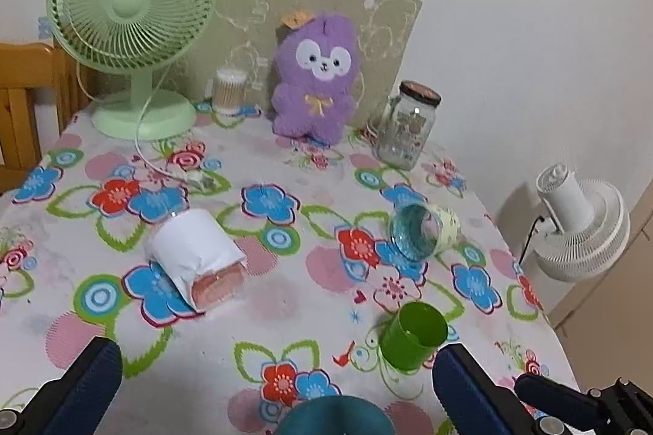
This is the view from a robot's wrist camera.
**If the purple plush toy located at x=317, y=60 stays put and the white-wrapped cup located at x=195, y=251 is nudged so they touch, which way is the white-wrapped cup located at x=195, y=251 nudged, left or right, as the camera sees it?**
Right.

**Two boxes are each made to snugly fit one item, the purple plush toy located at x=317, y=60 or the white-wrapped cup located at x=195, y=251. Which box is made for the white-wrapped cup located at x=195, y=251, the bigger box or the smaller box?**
The smaller box.

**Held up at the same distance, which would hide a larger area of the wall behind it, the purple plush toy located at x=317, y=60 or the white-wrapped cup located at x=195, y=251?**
The purple plush toy.

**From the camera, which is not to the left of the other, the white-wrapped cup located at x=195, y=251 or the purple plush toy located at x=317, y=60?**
The purple plush toy.

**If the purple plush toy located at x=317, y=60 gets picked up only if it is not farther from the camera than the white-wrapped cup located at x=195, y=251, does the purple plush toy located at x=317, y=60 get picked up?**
No.

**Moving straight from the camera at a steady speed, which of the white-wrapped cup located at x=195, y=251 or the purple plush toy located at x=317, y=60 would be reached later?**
The purple plush toy.

